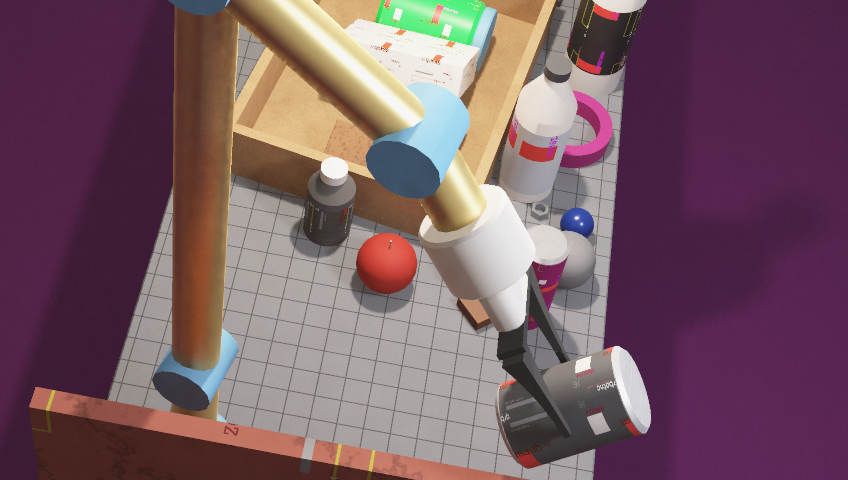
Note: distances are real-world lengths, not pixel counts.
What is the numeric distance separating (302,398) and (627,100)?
1.525 meters

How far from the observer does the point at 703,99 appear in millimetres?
3024

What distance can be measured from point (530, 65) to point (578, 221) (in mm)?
217

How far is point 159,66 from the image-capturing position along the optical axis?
2886 mm

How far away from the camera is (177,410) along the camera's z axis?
1.474 m

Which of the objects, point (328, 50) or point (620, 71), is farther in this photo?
point (620, 71)

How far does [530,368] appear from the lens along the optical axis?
1.171 metres

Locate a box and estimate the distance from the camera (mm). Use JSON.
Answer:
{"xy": [418, 55], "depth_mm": 1798}

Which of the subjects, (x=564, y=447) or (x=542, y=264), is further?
(x=542, y=264)

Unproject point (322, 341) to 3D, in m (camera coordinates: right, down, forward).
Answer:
(-0.111, 0.111, 1.677)

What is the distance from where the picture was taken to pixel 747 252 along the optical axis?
280.8cm

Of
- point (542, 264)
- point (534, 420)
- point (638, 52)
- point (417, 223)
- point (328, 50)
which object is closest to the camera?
point (328, 50)

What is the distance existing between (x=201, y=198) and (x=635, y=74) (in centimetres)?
195.4

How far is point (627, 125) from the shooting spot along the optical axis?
2.956 meters

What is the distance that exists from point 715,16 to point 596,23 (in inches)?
54.66

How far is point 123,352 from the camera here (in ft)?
5.367

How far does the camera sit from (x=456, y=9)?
1879 mm

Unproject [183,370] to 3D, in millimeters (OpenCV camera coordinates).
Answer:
(-219, 119, 1400)
